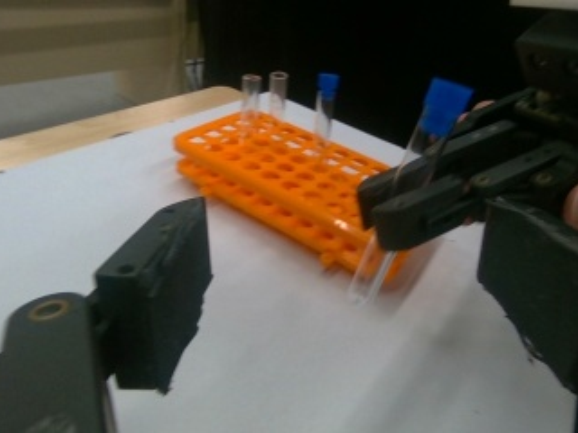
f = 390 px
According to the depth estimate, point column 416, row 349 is 27.6 centimetres from the camera.
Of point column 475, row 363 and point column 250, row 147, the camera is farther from point column 250, row 147.
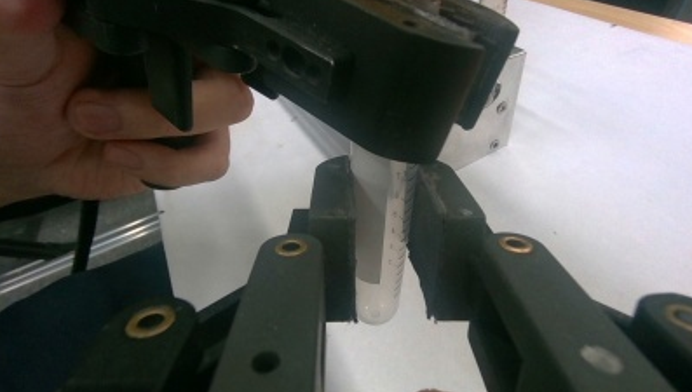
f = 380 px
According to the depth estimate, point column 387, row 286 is 10.1 centimetres from the camera.
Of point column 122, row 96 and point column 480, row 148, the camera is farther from point column 480, row 148.
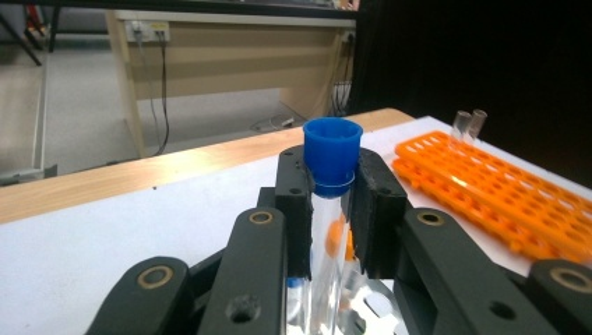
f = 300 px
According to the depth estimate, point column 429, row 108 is 135.9 centimetres from the camera.
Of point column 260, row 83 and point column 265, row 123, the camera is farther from point column 265, row 123.
